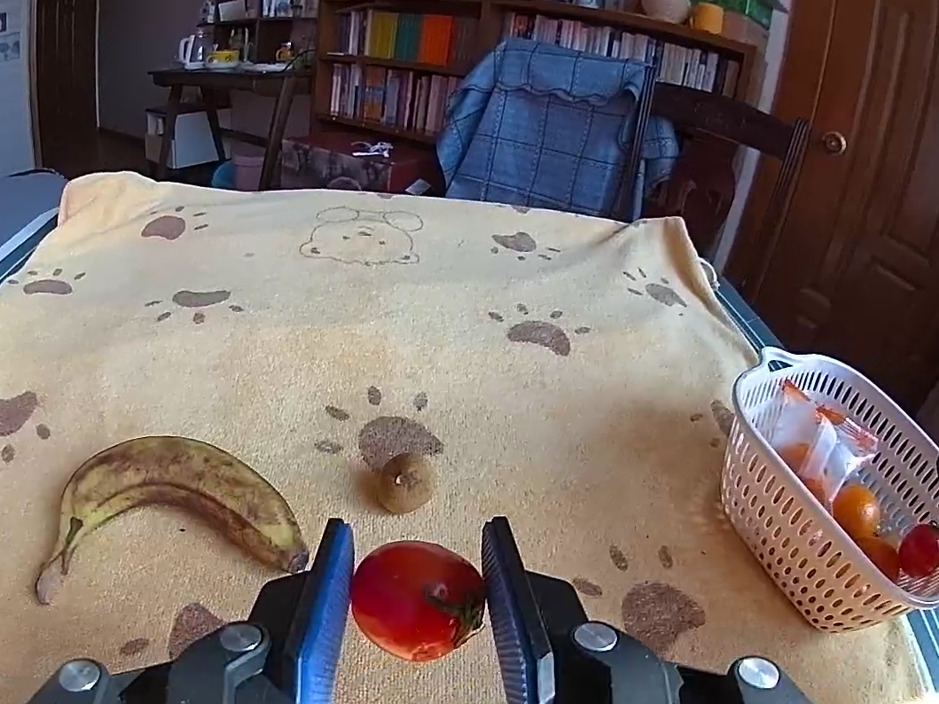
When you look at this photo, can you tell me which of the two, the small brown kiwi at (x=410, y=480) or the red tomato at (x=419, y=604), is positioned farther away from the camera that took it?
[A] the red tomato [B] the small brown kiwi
[B]
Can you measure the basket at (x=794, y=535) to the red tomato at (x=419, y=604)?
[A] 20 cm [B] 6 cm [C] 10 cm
[A]
